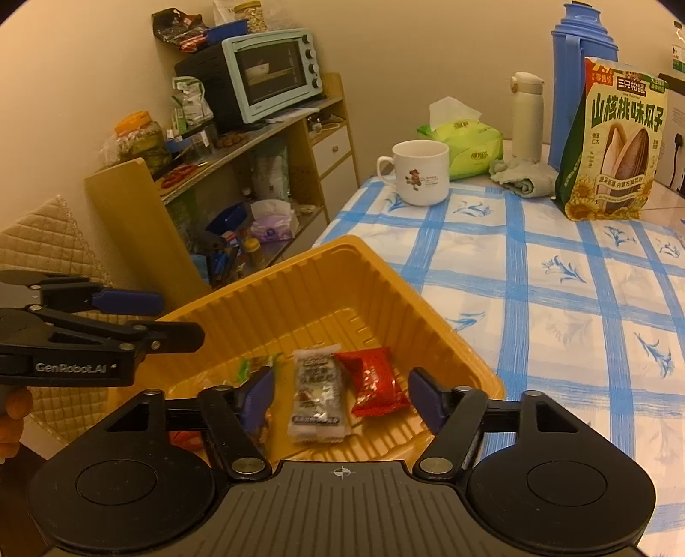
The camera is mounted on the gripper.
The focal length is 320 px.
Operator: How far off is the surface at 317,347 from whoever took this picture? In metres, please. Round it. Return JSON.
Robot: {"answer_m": 0.30}
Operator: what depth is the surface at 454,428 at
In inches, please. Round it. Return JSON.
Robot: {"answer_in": 3}
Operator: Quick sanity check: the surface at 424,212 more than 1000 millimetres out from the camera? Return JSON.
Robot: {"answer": false}
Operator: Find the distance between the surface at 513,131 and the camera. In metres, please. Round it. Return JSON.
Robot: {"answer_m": 0.53}
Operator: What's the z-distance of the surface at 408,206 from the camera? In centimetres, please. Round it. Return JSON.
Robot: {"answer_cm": 47}
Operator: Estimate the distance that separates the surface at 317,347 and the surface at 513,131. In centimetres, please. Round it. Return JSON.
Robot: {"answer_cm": 59}
